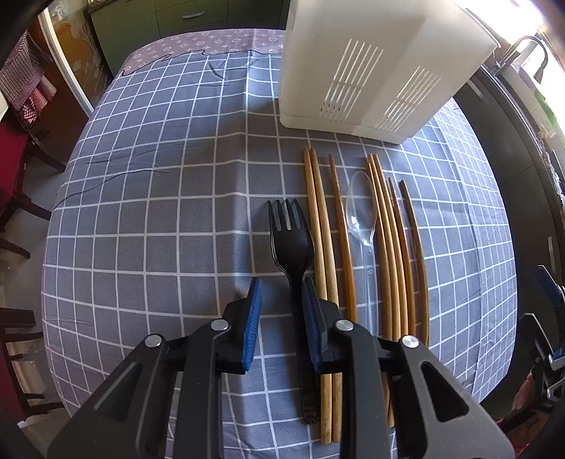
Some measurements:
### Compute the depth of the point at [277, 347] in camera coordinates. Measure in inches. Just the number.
4.9

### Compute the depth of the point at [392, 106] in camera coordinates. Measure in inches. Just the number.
5.3

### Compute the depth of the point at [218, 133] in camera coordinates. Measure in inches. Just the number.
6.4

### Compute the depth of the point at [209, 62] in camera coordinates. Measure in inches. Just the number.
7.6

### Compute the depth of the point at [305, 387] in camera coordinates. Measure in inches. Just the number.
4.6

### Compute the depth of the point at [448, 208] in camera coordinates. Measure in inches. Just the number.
7.0

